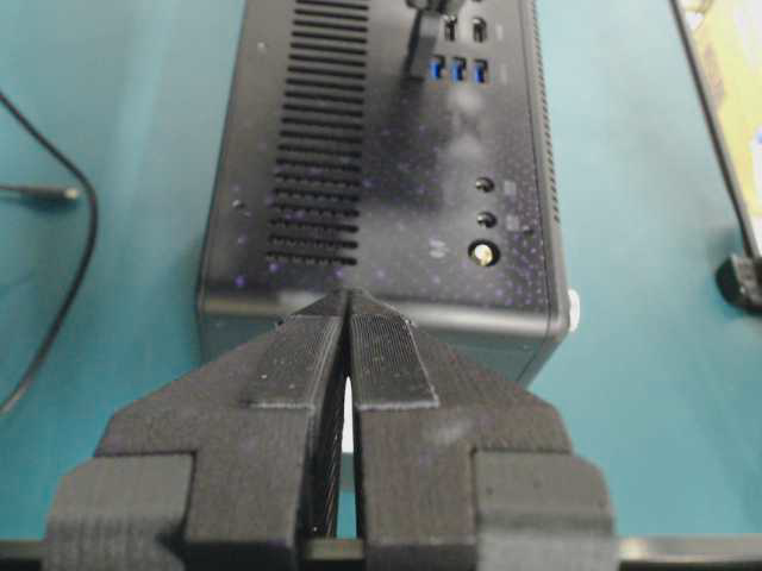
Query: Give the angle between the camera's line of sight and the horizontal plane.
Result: around 57°
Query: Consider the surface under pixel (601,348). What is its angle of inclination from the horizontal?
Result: around 0°
